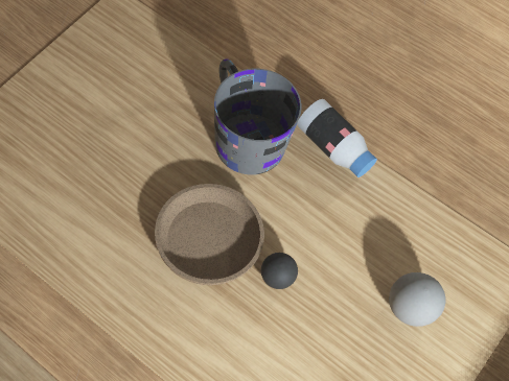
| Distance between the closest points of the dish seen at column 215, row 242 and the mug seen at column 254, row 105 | 0.033 meters |
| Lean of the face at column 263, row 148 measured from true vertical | 3 deg |
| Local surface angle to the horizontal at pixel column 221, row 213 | 0 deg |
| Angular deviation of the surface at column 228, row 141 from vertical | 4 deg |
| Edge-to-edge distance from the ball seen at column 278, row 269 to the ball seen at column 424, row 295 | 0.098 meters |
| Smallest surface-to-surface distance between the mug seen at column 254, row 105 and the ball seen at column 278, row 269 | 0.109 meters |
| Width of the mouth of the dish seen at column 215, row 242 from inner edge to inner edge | 0.111 meters |
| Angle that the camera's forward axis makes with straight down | 29 deg |
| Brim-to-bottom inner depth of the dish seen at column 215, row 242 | 0.018 meters |
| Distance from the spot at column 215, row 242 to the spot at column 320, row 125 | 0.183 meters |
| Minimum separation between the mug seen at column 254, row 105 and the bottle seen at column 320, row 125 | 0.014 meters |
